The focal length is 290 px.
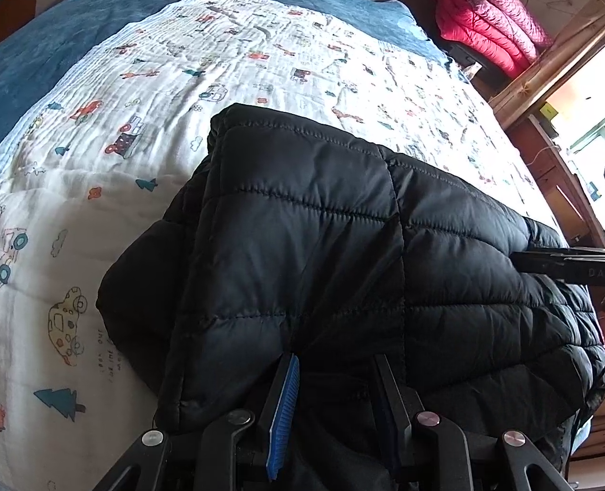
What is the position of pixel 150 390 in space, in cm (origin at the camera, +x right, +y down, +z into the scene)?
(-8.3, 7.3, 12.6)

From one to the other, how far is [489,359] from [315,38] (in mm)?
643

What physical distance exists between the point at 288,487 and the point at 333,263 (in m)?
0.097

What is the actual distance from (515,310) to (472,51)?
1.898 meters

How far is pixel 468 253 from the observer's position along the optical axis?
0.503 feet

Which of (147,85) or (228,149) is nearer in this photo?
(228,149)

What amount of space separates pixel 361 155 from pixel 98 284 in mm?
168

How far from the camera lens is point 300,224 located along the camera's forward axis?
0.119m

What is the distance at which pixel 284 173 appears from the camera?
12.0 cm

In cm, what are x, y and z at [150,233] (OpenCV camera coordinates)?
(-7.7, -0.8, 13.5)

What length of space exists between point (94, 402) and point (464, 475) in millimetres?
165

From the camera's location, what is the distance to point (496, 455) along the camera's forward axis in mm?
49

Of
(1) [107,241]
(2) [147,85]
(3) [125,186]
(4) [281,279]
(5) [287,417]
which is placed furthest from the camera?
(2) [147,85]

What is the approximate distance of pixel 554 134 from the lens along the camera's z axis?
119.1cm

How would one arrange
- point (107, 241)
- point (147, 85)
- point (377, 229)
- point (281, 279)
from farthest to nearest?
point (147, 85) > point (107, 241) > point (377, 229) > point (281, 279)

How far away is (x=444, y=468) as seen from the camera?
0.148 ft

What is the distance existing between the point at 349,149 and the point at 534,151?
1.859 meters

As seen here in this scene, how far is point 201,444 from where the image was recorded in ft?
0.191

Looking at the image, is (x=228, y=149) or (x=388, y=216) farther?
(x=388, y=216)

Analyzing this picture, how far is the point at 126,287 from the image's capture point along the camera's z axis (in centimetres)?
12.0

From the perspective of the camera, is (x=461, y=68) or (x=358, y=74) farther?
(x=461, y=68)

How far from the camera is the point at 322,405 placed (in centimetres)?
11.4

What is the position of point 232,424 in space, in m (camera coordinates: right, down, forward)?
(-0.020, 0.047, 0.067)
